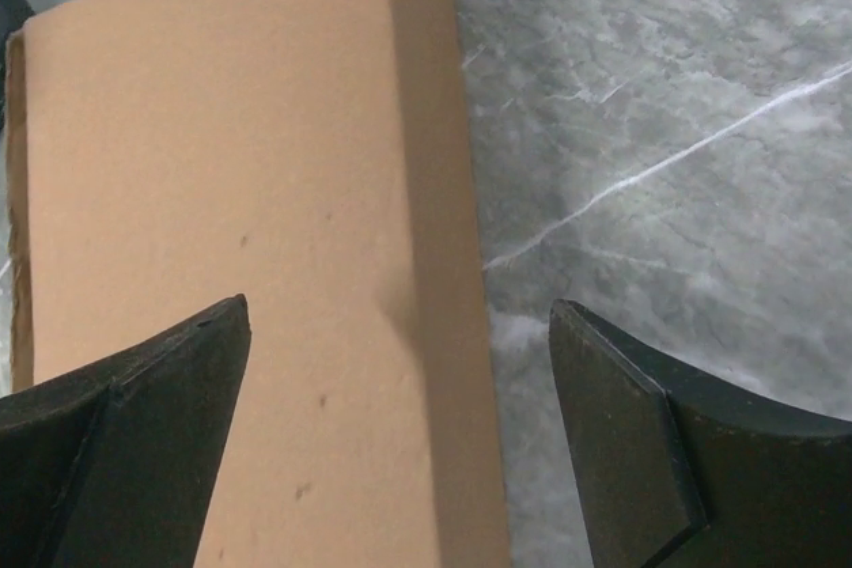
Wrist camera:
### Do I correct left or right to get aligned with the cardboard located at x=241, y=159? Answer in JSON.
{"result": "left"}

### Along the approach axis only, how far from the fingertips to the cardboard located at x=241, y=159? Report lengths in centimeters. Answer in JSON.
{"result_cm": 6.8}

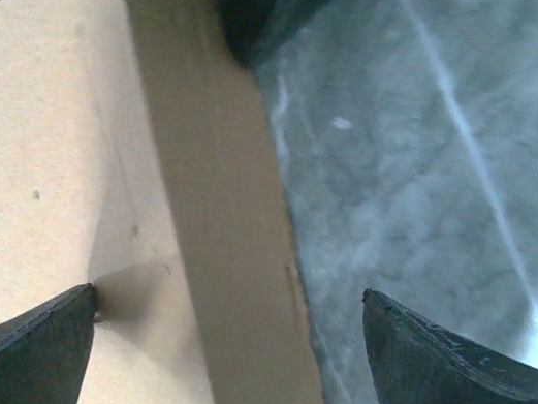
### Do I correct left or right to get aligned with the cardboard located at x=58, y=132? Answer in JSON.
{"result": "left"}

### Along the approach axis only, how far from the fingertips to the cardboard located at x=58, y=132? Report lengths in centimeters. Answer in JSON.
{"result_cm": 2.9}

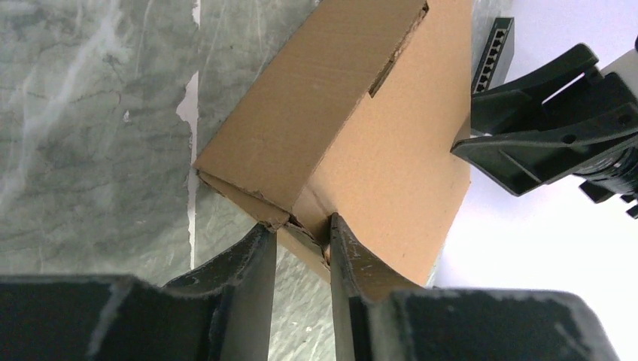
### Do I correct left or right to get aligned with the cardboard located at x=346, y=122? Answer in JSON.
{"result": "right"}

### Along the approach axis only, how far from the fingertips to the cardboard located at x=346, y=122? Report lengths in centimeters. Answer in JSON.
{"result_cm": 2.1}

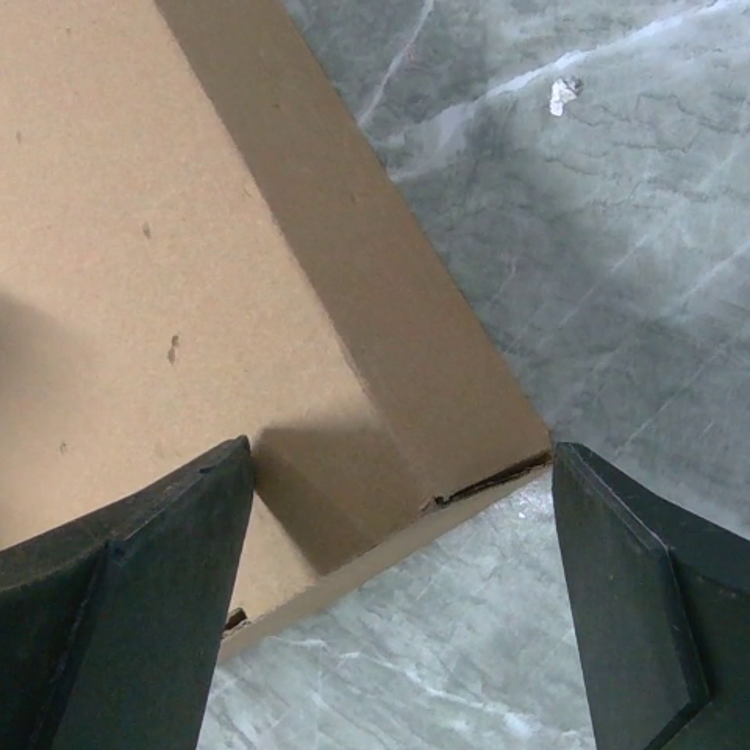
### Do I correct left or right to get aligned with the cardboard located at x=149, y=274? Answer in JSON.
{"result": "left"}

### Along the approach axis only, how far from the fingertips to the cardboard located at x=149, y=274? Report lengths in centimeters. Answer in JSON.
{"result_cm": 3.6}

